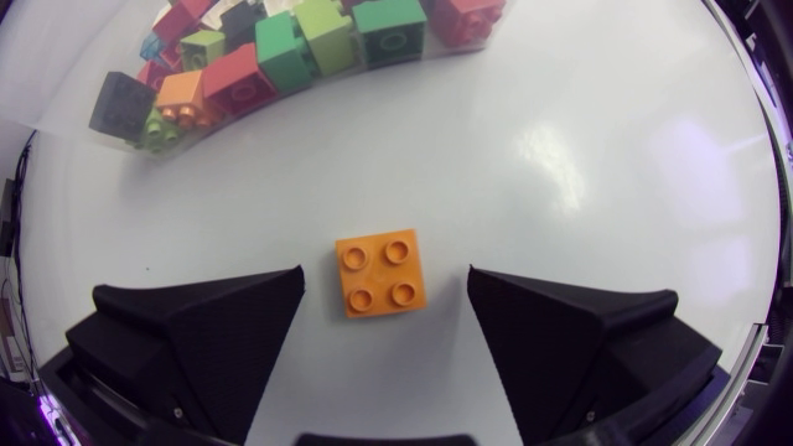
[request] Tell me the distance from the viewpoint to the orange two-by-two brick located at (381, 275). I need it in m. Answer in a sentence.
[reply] The distance from the camera to the orange two-by-two brick located at (381, 275) is 0.104 metres.
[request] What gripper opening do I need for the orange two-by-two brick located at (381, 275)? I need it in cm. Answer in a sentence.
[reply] Measured across, the orange two-by-two brick located at (381, 275) comes to 3.1 centimetres.
